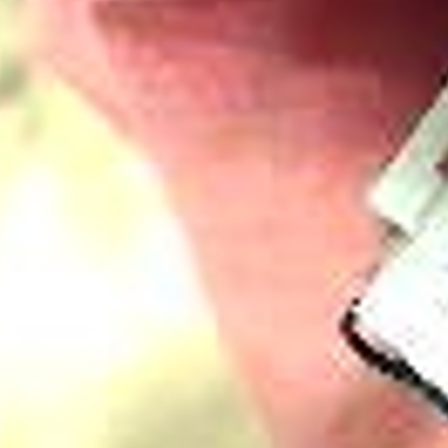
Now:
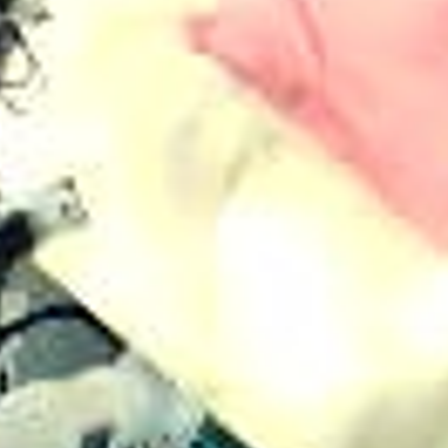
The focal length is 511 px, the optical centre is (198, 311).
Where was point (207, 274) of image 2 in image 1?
out of view
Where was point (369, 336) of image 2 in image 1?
out of view
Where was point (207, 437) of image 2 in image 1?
out of view
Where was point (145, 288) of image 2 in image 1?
out of view
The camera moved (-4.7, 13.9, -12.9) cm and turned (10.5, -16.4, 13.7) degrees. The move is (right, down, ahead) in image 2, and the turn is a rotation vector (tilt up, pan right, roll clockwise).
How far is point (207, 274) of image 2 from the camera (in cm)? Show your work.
In image 1: out of view, so can't triangulate
Estimated depth ≈ 50.5 cm
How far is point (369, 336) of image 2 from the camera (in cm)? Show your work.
In image 1: out of view, so can't triangulate
Estimated depth ≈ 41.3 cm
